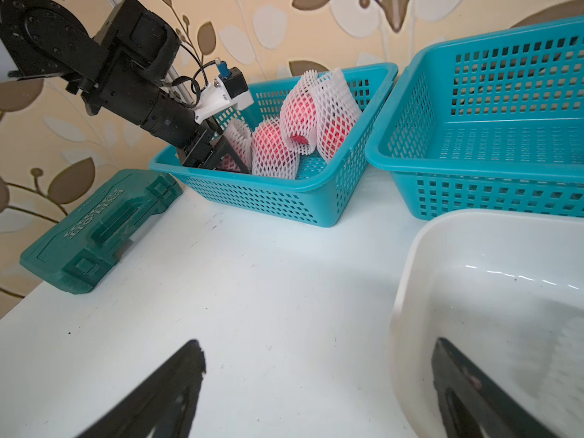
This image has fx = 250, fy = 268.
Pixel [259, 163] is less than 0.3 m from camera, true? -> No
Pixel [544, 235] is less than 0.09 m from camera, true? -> No
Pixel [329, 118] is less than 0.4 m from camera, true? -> Yes
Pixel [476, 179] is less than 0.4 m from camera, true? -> Yes
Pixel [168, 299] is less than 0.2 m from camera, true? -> No
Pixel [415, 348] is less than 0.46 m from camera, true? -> Yes
